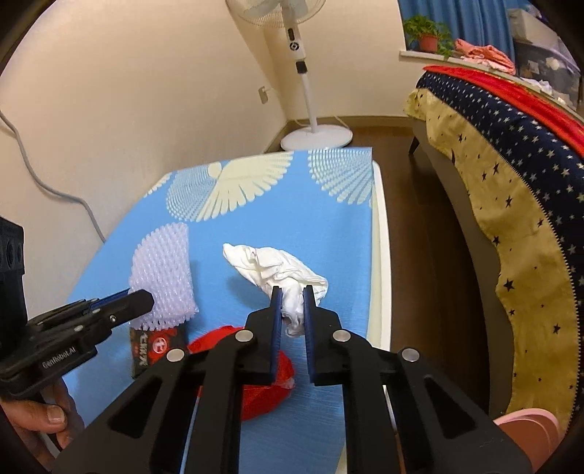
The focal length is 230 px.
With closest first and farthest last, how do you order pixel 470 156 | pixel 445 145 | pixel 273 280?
pixel 273 280 < pixel 470 156 < pixel 445 145

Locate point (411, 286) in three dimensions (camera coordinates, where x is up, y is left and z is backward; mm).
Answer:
(-126, -322, -532)

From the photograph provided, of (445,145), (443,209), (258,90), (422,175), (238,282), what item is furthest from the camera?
(258,90)

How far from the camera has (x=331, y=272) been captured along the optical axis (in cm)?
19.4

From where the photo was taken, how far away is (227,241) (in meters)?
0.259

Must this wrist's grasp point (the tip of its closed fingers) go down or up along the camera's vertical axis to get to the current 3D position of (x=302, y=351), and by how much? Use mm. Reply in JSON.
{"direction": "down", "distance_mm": 47}

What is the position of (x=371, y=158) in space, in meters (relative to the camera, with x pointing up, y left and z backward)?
(0.117, -0.116, -0.298)

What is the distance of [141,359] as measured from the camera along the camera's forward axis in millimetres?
164

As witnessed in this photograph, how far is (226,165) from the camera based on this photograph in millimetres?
387

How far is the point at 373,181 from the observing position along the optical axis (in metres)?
0.266

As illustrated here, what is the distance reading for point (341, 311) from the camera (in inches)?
6.36

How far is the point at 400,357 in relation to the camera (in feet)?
0.205

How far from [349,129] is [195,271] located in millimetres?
1196

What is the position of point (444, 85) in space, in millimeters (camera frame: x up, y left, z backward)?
(429, -424, -402)

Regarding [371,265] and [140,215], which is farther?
[140,215]

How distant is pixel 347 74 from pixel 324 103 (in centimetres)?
24.2

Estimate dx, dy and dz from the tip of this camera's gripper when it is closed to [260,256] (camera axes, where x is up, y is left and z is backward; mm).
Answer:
(26, 21, -9)

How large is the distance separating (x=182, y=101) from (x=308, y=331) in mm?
673

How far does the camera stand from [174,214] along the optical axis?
1.100 ft

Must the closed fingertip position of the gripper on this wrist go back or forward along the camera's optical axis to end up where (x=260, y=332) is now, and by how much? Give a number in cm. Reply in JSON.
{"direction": "back", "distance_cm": 4.6}

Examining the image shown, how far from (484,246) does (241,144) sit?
0.871 meters

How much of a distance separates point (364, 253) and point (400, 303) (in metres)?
0.414

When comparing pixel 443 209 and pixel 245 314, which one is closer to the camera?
pixel 245 314

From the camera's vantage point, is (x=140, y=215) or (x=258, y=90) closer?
(x=140, y=215)

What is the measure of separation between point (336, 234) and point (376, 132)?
121.0 cm

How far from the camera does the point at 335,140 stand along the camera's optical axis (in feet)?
3.448

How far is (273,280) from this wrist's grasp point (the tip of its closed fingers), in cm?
1.7
